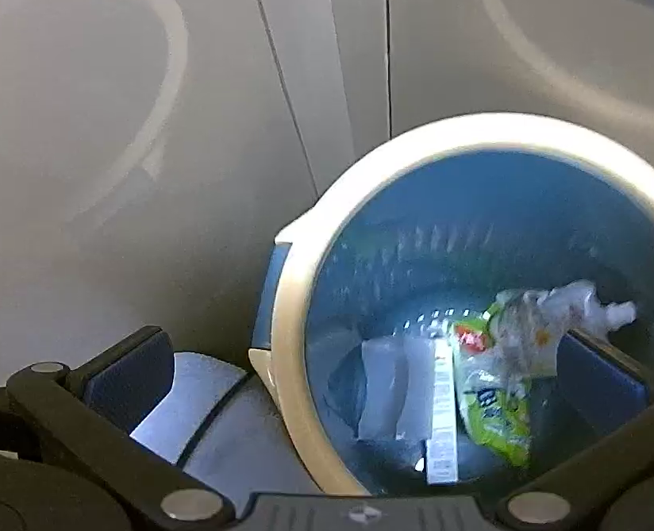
> Guess how far the point at (586, 278) is from the lens. Answer in a sentence.
The estimated depth of the point at (586, 278) from the camera is 463 mm.
> Now find how far the green wrapper at (494, 414) is from the translucent plastic box at (390, 384). Answer in a sentence.
The actual distance between the translucent plastic box at (390, 384) and the green wrapper at (494, 414) is close to 101 mm.
> Please report the distance between the lens and the green wrapper at (494, 414). Answer in a sentence.
The green wrapper at (494, 414) lies at roughly 525 mm from the camera.
> Along the viewing direction, how far away is the translucent plastic box at (390, 384)? Answer in a sentence.
The translucent plastic box at (390, 384) lies at roughly 549 mm from the camera.
